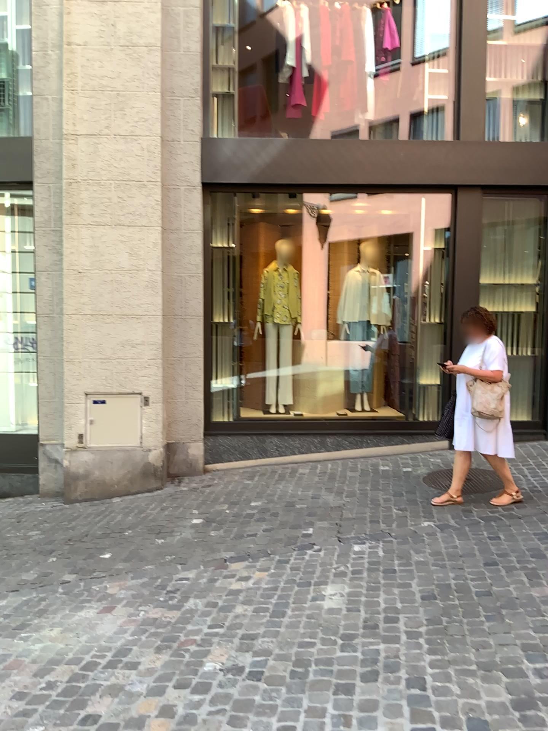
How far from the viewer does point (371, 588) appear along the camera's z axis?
3.48 metres

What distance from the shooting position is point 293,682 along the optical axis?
259 centimetres

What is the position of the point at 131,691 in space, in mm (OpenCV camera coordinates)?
(-626, 1426, 2656)

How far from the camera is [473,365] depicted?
468cm

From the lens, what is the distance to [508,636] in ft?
9.31

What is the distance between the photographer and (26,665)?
2.97m

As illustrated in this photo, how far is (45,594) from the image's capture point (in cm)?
390

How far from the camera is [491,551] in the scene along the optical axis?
3924mm

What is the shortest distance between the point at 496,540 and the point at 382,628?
1493 millimetres

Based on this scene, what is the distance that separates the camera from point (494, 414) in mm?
4750

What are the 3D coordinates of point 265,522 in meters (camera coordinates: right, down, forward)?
(-0.08, 1.28, 4.89)

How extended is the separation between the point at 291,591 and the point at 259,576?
325 mm

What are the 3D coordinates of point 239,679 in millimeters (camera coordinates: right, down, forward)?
(-154, 1379, 2660)

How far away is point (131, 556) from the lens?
4.42 m
